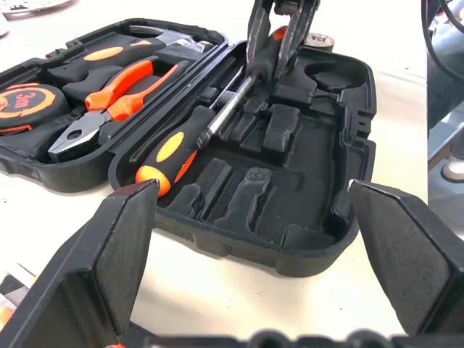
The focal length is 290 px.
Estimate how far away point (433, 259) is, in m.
0.061
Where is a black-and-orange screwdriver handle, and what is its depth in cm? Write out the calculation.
Position in the image: (167, 163)
Endpoints: (164, 139), (193, 159)
Span in the image = √((193 - 164)² + (159 - 139)²) = 35 px
Real span ≈ 2.2 cm
Depth = focal length · real span / span in the image = 290 · 2.2 / 35 = 18.2 cm
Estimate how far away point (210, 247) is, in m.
0.148
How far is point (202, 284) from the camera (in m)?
0.143
